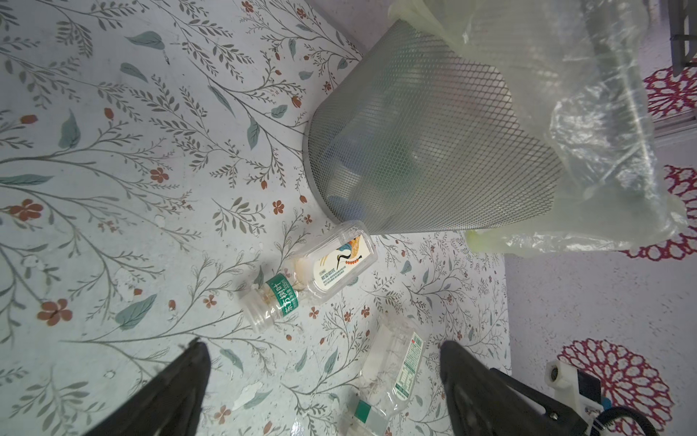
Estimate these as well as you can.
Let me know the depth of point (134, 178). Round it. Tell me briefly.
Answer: 23 centimeters, roughly.
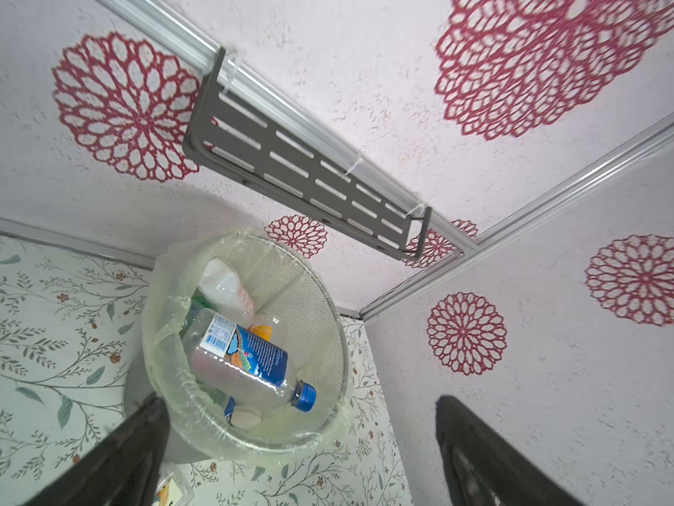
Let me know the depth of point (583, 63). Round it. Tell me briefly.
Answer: 49 centimeters, roughly.
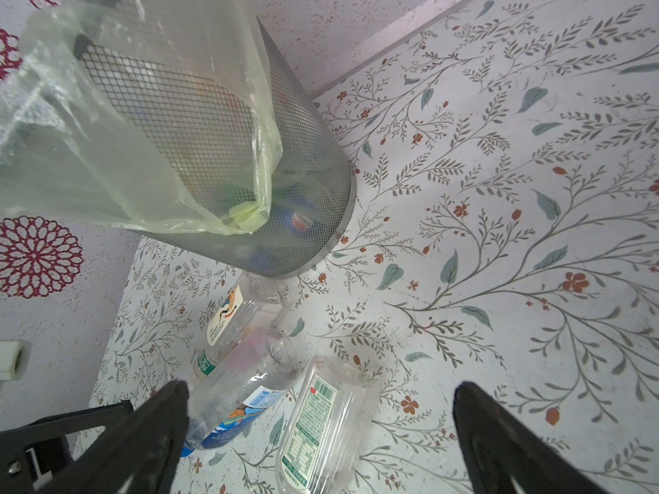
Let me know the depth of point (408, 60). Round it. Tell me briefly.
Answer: 41 centimeters, roughly.
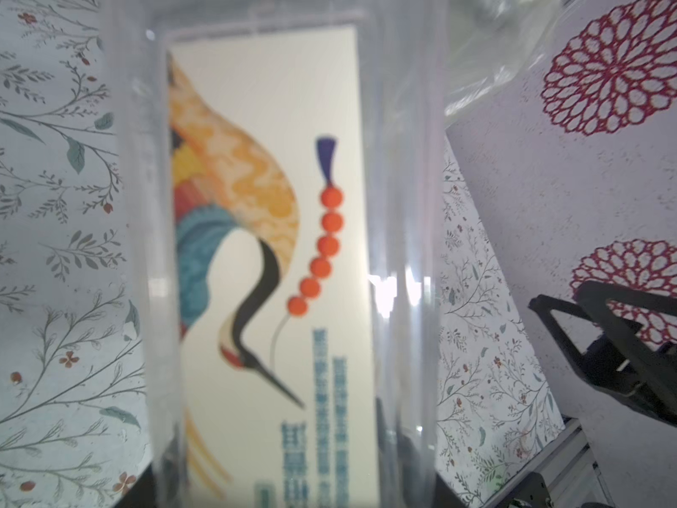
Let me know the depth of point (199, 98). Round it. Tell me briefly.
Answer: 5 centimeters, roughly.
